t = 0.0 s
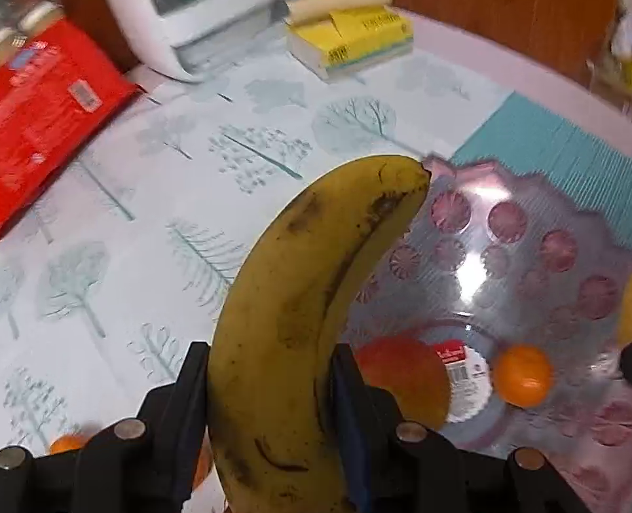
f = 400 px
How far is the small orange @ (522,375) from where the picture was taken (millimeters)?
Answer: 211
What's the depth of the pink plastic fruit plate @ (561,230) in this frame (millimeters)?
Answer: 238
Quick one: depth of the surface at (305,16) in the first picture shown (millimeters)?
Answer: 412
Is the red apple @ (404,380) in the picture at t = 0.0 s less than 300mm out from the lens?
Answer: yes
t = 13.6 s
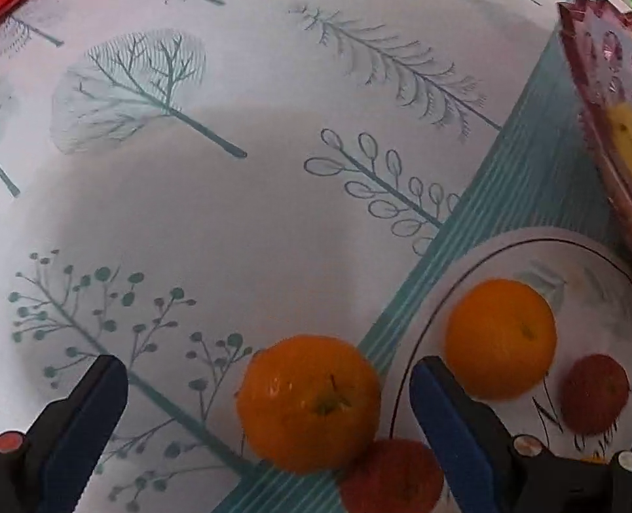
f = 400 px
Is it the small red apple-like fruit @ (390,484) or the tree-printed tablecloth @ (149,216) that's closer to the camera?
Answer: small red apple-like fruit
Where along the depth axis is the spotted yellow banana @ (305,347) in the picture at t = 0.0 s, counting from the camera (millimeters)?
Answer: 102
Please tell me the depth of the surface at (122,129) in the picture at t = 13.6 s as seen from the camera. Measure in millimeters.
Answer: 172
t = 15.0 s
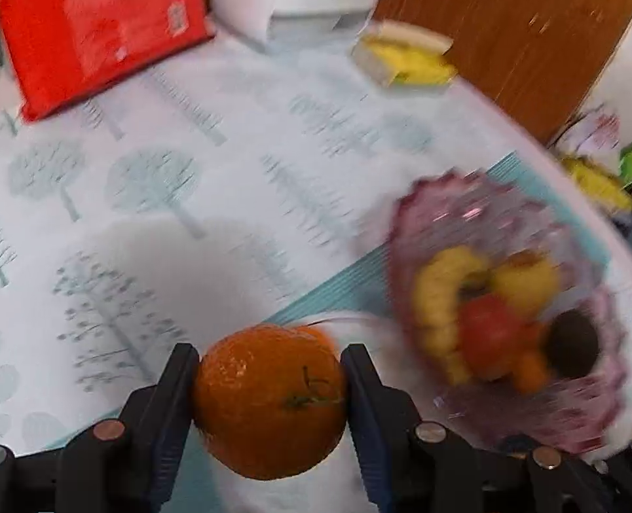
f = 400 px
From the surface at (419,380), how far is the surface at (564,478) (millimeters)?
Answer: 252
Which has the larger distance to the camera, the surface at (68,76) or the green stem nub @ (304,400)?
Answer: surface at (68,76)
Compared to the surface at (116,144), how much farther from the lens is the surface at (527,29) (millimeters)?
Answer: 1101
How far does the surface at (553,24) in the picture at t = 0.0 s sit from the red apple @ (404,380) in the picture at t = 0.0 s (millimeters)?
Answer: 1841
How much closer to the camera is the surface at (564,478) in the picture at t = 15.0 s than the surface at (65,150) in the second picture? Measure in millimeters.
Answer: 102
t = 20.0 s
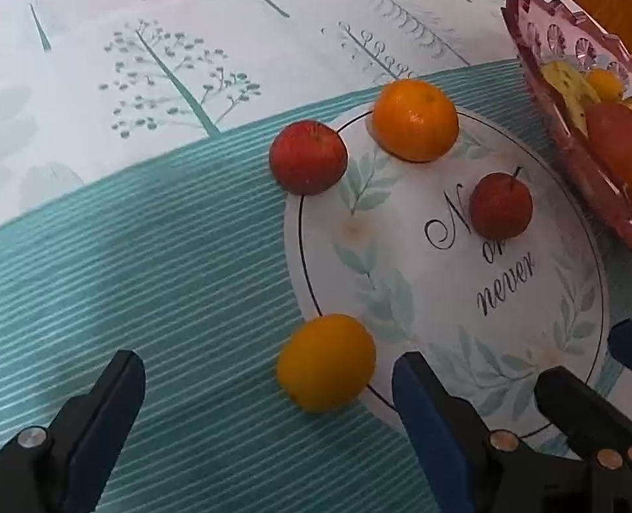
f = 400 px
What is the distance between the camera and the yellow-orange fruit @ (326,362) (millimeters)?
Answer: 125
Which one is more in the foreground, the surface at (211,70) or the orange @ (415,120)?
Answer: orange @ (415,120)
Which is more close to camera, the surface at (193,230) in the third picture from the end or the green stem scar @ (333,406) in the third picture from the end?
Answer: green stem scar @ (333,406) in the third picture from the end
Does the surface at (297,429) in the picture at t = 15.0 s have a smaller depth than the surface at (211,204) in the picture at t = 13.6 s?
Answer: yes
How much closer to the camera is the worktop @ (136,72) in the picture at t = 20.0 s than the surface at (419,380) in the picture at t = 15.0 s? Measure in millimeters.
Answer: 103
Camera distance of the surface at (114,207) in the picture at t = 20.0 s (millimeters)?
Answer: 163
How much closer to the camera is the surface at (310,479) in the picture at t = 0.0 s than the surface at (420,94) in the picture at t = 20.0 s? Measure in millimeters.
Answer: 92
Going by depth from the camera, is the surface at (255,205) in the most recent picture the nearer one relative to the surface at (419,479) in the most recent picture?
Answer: no
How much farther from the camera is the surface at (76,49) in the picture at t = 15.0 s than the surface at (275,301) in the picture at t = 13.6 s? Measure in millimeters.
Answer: 177
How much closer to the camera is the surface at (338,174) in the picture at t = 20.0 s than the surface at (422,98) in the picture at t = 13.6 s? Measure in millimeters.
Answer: 28
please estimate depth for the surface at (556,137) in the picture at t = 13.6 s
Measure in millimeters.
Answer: 211
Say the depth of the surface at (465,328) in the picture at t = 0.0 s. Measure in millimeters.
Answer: 266
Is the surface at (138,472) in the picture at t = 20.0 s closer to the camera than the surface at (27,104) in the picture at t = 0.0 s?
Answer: yes
